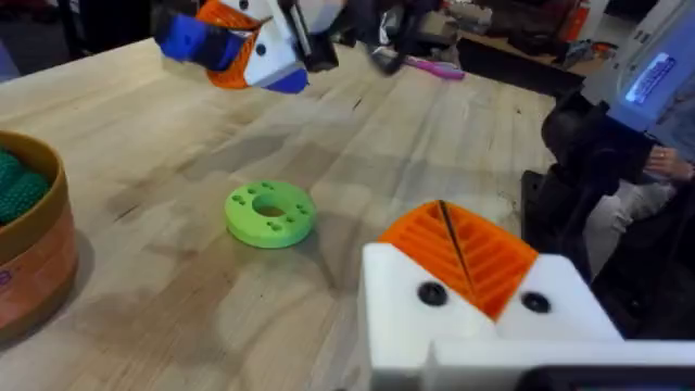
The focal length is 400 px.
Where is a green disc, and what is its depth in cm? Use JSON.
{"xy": [268, 206], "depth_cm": 42.0}
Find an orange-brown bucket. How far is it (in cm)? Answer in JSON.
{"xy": [37, 238], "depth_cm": 24.6}
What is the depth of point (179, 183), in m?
0.435
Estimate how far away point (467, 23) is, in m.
1.764
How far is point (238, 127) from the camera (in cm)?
54.9
